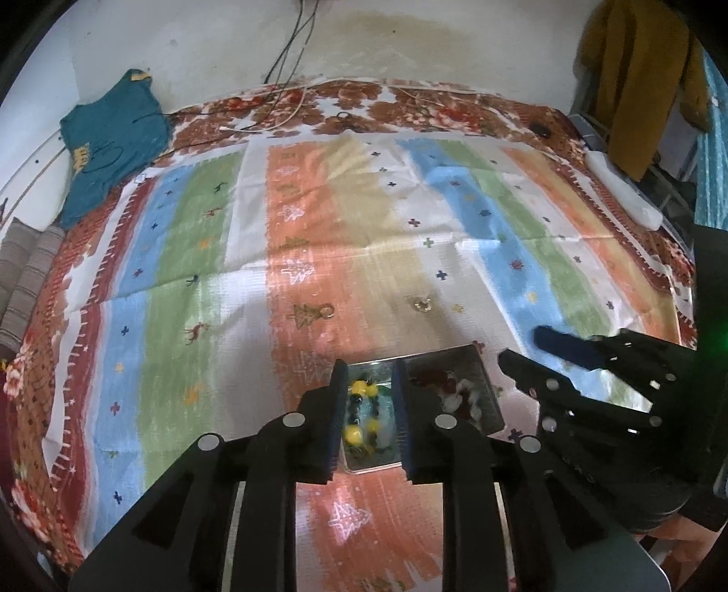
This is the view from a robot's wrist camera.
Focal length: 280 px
| point (392,538) distance from lens | 184 mm. |
| distance camera to the tin at (473,359) | 252 mm. |
| deeper of point (566,288) and point (194,338) | Point (566,288). |
| farther object (point (280,250) | point (295,142)) | Point (295,142). |
| the tin at (473,359) ↔ point (315,146) distance | 561 mm. |
| distance from camera to point (315,146) | 565 mm. |
| camera depth of point (214,236) | 387 mm. |
| 3D distance between point (194,338) and point (392,538) | 306 mm. |
